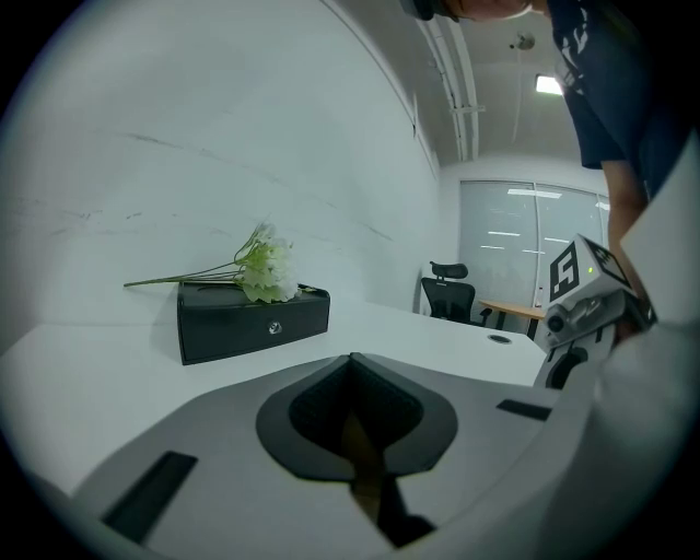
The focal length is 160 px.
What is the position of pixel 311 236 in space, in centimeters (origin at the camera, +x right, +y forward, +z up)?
(-9.9, 42.9, 10.8)

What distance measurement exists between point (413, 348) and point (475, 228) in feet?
7.766

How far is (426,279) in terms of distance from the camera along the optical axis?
4.778 feet

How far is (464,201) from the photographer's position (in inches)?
75.31

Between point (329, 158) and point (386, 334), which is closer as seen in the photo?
point (386, 334)

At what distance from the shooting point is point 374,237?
27.41 inches

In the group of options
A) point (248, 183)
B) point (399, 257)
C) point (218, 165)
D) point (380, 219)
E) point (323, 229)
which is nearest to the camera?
point (218, 165)

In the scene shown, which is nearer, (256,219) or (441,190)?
(256,219)

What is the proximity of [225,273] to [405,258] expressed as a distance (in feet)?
3.280

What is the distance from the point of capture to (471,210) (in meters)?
1.867

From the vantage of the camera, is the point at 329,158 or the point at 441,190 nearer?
the point at 329,158

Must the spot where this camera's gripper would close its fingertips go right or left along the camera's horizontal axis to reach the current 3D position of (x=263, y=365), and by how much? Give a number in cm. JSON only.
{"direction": "left", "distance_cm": 11.5}

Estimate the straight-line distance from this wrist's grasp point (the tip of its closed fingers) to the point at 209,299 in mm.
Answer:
203

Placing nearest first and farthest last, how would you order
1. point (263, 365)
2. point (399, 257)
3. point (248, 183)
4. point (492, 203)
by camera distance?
1. point (263, 365)
2. point (248, 183)
3. point (399, 257)
4. point (492, 203)

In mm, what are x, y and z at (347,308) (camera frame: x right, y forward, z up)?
(-2, 506, -100)

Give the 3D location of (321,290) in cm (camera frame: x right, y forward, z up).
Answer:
(-5.3, 32.0, -2.6)

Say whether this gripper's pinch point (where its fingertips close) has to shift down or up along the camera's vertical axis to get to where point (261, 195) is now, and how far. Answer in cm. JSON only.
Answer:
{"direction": "up", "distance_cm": 22.6}

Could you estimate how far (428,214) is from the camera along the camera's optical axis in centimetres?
149.3

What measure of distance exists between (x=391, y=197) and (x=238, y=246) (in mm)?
742

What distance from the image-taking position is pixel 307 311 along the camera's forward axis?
27.3 cm

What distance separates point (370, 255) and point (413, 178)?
837 mm

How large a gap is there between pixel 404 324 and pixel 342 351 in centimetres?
23.4

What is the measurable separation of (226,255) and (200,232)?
64mm

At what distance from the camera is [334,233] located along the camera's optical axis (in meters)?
0.495

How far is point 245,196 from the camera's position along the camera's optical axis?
278 mm

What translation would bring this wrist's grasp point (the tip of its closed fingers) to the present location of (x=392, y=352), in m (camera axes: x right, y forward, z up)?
(0.067, 0.152, -0.076)

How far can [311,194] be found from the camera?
405 millimetres
